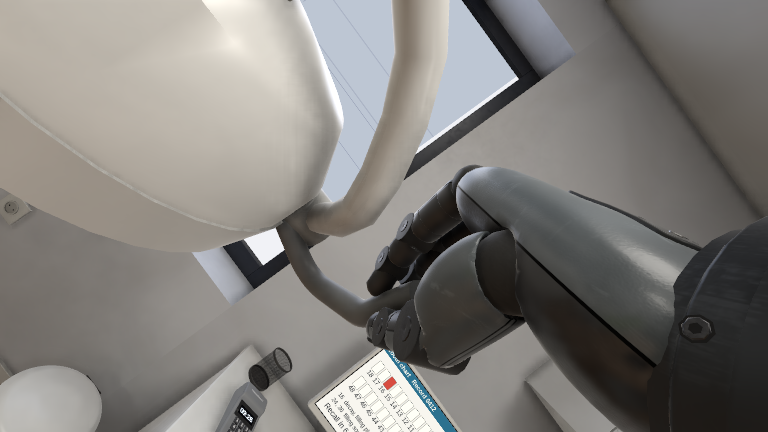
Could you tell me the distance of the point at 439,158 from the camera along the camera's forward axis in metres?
1.059

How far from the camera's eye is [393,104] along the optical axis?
0.434 ft

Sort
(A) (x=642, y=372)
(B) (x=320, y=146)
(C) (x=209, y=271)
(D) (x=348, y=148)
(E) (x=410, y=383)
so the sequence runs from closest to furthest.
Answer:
1. (A) (x=642, y=372)
2. (B) (x=320, y=146)
3. (E) (x=410, y=383)
4. (C) (x=209, y=271)
5. (D) (x=348, y=148)

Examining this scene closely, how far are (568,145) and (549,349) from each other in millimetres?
1216

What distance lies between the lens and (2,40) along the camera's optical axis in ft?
0.316

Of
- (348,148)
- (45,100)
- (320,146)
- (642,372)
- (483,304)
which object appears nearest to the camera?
(642,372)

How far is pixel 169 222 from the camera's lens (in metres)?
0.153

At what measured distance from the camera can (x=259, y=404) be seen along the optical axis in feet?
2.591

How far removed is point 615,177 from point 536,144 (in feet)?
1.006

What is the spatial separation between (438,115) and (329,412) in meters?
1.141

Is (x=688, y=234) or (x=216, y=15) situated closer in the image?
(x=216, y=15)

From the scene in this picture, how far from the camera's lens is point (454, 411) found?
104.8 centimetres

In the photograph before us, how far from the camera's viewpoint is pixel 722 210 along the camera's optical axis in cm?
109.6

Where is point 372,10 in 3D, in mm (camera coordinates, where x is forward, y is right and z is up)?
(1300, -49, 874)

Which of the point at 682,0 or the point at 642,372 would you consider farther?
the point at 682,0

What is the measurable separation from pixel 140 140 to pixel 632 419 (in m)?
0.166

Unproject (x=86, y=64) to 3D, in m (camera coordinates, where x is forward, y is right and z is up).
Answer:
(0.101, -0.098, 0.050)

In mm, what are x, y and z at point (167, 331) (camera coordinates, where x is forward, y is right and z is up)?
(1015, -719, -383)

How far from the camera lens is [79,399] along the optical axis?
2.732ft

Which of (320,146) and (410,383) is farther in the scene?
(410,383)

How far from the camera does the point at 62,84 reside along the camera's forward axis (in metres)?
0.104

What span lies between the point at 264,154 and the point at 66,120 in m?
0.068

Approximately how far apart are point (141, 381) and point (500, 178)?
1.355m
